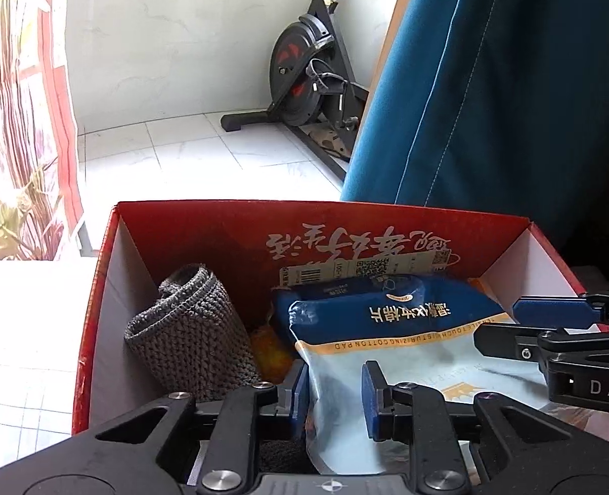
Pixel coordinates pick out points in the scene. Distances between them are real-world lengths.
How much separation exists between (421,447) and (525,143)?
0.342 meters

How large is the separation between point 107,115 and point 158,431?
187.1 centimetres

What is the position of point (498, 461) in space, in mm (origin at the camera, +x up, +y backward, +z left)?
(-45, -62, -41)

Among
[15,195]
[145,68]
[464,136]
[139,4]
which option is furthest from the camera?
[145,68]

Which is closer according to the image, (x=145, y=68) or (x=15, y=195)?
(x=15, y=195)

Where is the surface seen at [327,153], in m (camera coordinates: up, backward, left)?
(0.399, -1.565, -0.093)

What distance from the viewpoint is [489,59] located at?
26.5cm

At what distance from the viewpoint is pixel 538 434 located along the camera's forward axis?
0.225 feet

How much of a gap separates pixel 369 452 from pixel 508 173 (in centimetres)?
31.4

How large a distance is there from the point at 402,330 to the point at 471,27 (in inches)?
9.67

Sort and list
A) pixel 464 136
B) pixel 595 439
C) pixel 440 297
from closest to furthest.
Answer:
pixel 595 439 < pixel 440 297 < pixel 464 136

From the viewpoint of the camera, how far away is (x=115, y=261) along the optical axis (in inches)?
7.01

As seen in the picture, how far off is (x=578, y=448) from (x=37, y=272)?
41.7 cm

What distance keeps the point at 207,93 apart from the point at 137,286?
5.814 feet

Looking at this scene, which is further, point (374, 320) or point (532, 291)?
point (532, 291)

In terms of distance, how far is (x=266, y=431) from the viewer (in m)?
0.092

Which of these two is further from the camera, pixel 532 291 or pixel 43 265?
pixel 43 265

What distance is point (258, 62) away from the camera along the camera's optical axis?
174.3cm

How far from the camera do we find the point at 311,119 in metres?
1.555

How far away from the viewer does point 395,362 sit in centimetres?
17.3

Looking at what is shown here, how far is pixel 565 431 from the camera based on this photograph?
0.062 meters

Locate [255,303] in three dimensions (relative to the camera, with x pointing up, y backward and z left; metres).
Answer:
(-0.039, -0.265, 0.035)

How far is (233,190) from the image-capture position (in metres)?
1.340
